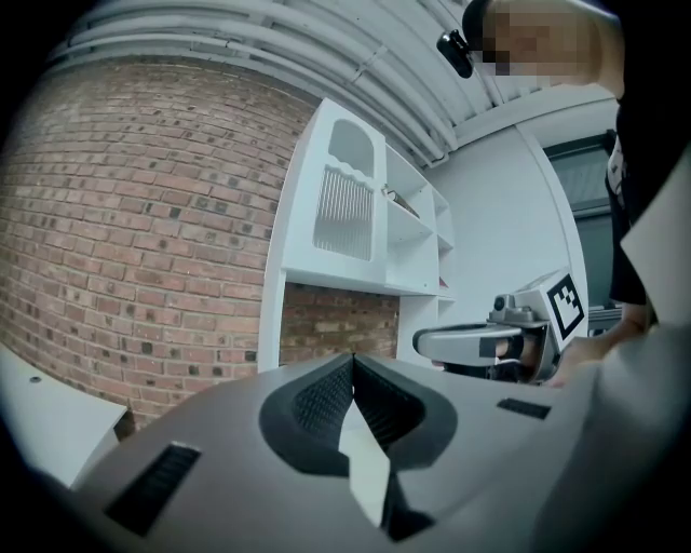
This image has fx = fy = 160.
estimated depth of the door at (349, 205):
44 cm.
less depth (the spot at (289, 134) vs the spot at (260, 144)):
The spot at (260, 144).
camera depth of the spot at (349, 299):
79 cm.
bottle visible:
No.
